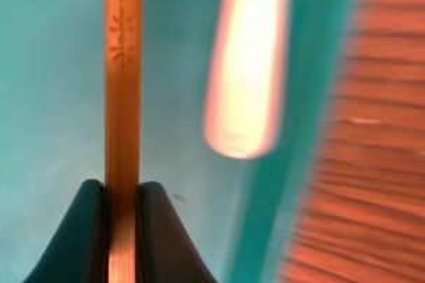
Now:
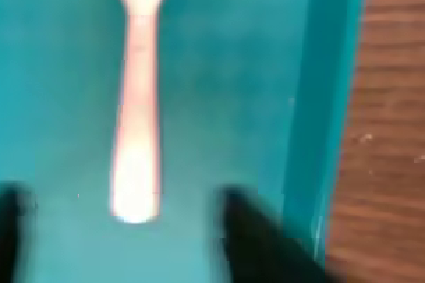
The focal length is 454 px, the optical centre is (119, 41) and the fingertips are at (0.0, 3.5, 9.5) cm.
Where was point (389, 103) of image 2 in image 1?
[397, 80]
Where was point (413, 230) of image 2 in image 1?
[403, 238]
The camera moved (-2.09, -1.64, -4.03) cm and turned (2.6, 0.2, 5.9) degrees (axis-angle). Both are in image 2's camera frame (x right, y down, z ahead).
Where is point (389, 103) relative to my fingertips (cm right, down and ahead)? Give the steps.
Same point in image 1: (397, 80)
Lens distortion: small
With the camera's turn undone = (397, 80) rotated by (-2.6, -0.2, -5.9) degrees = (399, 72)
Parallax in y = 72 - 103 = -31 px
Pixels from centre = 72 - 41 = 31 px
Depth = (focal length × move down - pixels from centre × move ahead) / parallax = (454 × (-1.64) - 31 × (-4.03)) / (-31) = (-744.56 - (-124.93)) / (-31) = -619.63 / (-31) = 20.0 cm
Right of the camera = (x - centre x) × depth / focal length = (389 - 119) × 20.0 / 454 = 11.9 cm
Down from the camera = (y - centre y) × depth / focal length = (103 - 41) × 20.0 / 454 = 2.7 cm
Offset = (right, down, depth) - fingertips = (11.9, 2.7, 20.0) - (0.0, 3.5, 9.5) = (11.9, -0.8, 10.5) cm
Would the fingertips close on that exact spot? no
